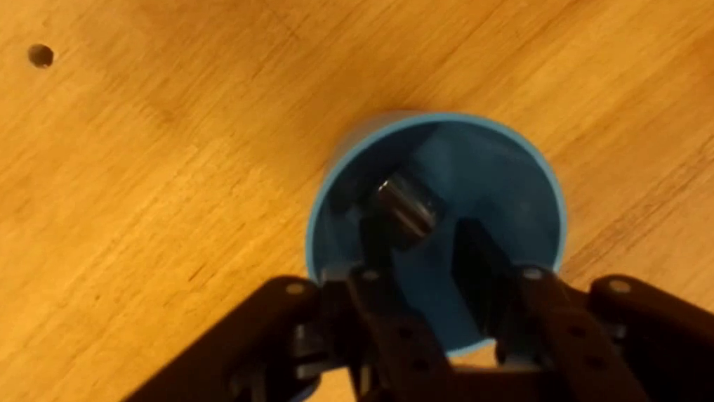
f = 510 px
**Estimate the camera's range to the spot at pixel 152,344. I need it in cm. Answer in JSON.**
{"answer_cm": 24.7}

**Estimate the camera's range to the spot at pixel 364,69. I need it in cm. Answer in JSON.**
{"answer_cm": 21.6}

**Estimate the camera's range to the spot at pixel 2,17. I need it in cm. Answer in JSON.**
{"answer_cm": 19.7}

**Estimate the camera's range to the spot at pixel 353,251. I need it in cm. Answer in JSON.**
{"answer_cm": 20.1}

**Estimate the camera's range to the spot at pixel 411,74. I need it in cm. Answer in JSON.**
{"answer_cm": 21.9}

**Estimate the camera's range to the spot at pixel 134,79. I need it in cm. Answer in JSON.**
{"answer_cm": 20.9}

